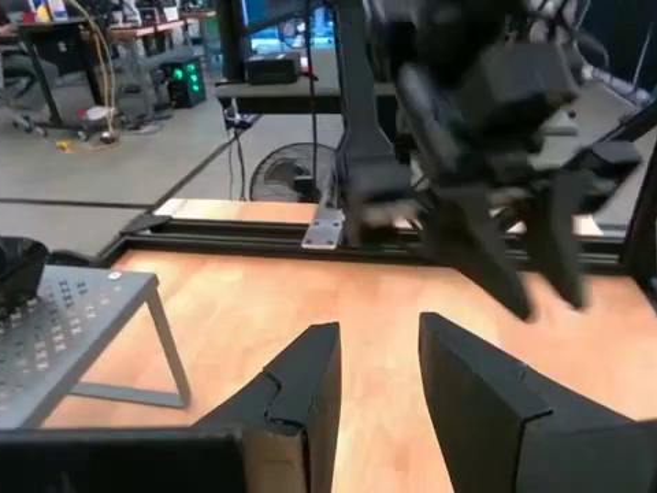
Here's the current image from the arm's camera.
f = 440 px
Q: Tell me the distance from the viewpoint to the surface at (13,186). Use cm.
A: About 318.2 centimeters.
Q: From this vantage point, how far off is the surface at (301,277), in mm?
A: About 607 millimeters.
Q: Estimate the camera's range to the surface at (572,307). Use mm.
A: About 230 millimeters.
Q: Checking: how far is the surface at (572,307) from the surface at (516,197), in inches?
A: About 2.9 inches.
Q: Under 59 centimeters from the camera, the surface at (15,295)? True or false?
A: True.
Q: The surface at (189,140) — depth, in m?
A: About 3.939 meters.
